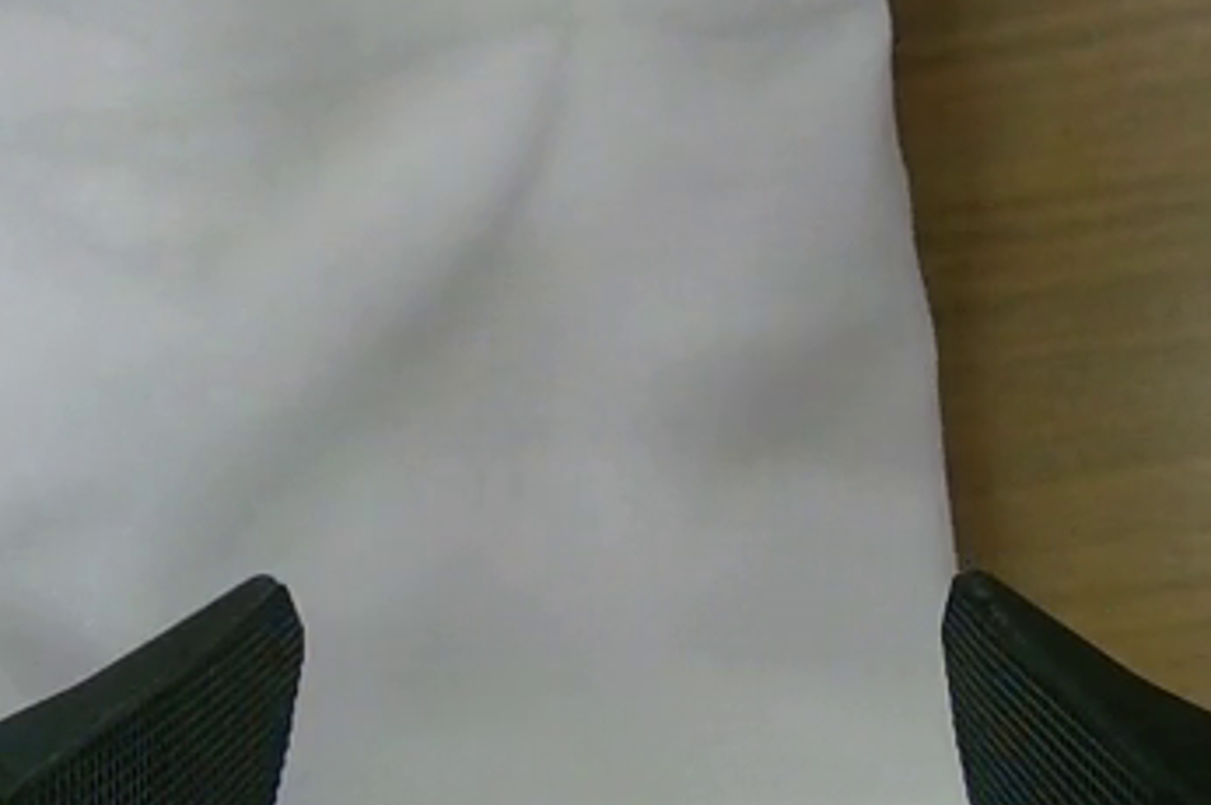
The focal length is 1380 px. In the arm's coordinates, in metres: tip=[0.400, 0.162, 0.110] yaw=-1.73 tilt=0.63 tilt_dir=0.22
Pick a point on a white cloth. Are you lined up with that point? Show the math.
White cloth: at (232, 82)
Where the gripper would land if lowered straight down: (748, 422)
Offset right in the picture ~ -0.085 m
Offset up in the picture ~ 0.052 m
Picture right, in the arm's axes = (cos(yaw), sin(yaw)) = (cos(-1.73), sin(-1.73)) = (-0.159, -0.987)
Picture up, in the arm's axes = (-sin(yaw), cos(yaw)) = (0.987, -0.159)
Move = offset right * picture right + offset up * picture up = -0.085 * (-0.159, -0.987) + 0.052 * (0.987, -0.159) = (0.065, 0.076) m
New position = tip + move = (0.400, 0.162) + (0.065, 0.076) = (0.465, 0.238) m
Distance to move = sqrt(0.065**2 + 0.076**2) = 0.100 m
Lined up (within 0.02 m)? 0.100 >= 0.02, so no
